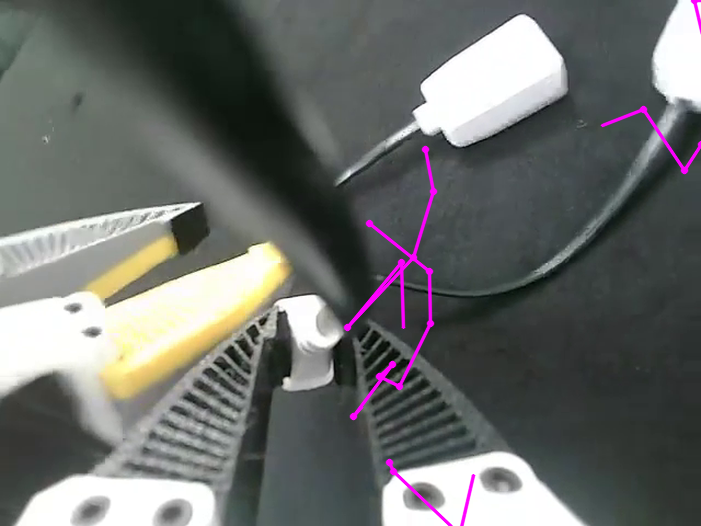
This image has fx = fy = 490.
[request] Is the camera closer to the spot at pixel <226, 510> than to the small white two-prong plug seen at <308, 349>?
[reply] Yep
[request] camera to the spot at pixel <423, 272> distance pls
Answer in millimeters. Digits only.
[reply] 201
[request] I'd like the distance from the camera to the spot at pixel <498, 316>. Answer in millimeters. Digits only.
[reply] 182
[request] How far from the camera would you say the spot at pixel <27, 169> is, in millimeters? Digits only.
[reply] 385
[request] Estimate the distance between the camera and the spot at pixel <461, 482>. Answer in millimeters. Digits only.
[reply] 78
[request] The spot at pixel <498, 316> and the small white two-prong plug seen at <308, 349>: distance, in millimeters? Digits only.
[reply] 87
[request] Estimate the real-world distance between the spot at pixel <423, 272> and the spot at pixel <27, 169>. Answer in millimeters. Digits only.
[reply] 347
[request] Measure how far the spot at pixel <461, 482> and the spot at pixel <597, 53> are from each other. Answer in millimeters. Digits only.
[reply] 186
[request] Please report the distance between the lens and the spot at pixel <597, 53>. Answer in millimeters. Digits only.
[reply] 198
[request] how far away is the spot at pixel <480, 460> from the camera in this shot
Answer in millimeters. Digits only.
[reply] 81
